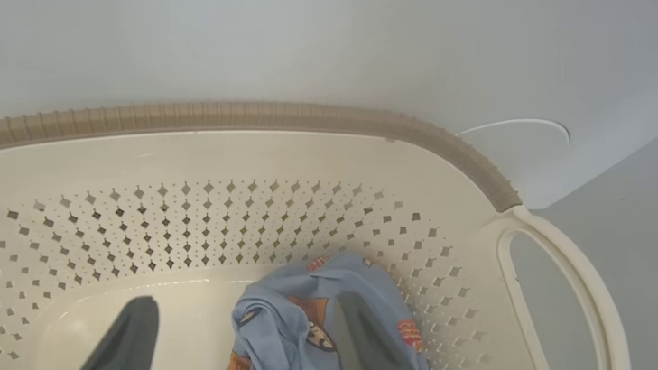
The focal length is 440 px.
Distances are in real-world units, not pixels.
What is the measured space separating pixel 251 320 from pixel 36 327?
0.462 ft

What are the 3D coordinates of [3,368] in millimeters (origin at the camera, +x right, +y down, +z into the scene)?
(-185, 104, 216)

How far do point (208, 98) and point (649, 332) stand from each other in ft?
1.27

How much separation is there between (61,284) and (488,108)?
26.8 centimetres

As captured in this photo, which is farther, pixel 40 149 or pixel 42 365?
pixel 42 365

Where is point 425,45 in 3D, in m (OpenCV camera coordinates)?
(0.039, -0.058, 0.199)

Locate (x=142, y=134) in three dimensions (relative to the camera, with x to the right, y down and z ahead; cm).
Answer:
(-8.4, -2.3, 19.3)

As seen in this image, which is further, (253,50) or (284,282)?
(284,282)

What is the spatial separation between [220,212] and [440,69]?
0.14m

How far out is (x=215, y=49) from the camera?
0.18 m

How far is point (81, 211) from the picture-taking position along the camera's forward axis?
219mm

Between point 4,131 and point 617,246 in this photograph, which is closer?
point 4,131

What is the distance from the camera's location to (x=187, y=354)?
0.888 ft

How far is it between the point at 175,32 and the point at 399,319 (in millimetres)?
187

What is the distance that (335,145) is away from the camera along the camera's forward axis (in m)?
0.23

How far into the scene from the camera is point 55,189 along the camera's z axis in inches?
7.84

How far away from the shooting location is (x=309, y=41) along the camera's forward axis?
184mm

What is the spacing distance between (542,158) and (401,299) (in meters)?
0.13

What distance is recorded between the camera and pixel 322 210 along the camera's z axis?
273mm

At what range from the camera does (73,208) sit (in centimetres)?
21.5

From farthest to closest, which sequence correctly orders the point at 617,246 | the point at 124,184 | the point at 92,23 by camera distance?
the point at 617,246 > the point at 124,184 > the point at 92,23

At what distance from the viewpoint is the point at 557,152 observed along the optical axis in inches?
11.90

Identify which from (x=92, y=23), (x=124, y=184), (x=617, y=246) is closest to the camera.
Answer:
(x=92, y=23)
